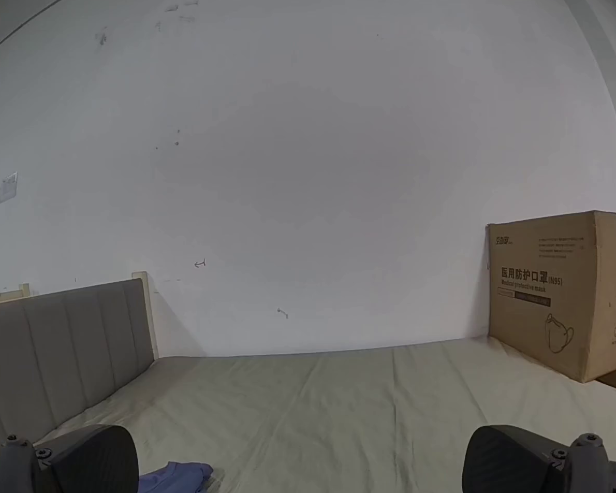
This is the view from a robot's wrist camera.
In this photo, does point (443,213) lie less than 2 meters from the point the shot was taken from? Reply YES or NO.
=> YES
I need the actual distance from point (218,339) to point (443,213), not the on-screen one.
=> 1.097 meters
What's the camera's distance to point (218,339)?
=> 1.161 meters
